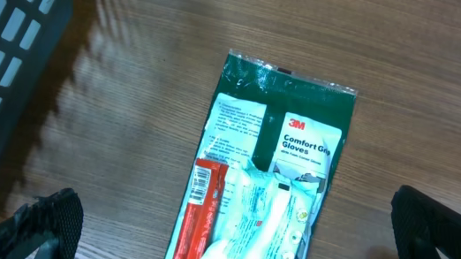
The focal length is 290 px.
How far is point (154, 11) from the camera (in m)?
0.317
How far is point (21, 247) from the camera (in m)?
0.069
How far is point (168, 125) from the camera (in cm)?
29.4
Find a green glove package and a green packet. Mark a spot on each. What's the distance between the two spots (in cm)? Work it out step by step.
Green glove package: pixel (275, 133), depth: about 29.2 cm
Green packet: pixel (281, 112), depth: about 29.8 cm
Offset in the image plane: about 2.2 cm
Depth offset = 29.8 - 29.2 = 0.6 cm
Straight-line distance = sqrt(offset in the image plane^2 + depth offset^2) = sqrt(2.2^2 + 0.6^2) = 2.3 cm
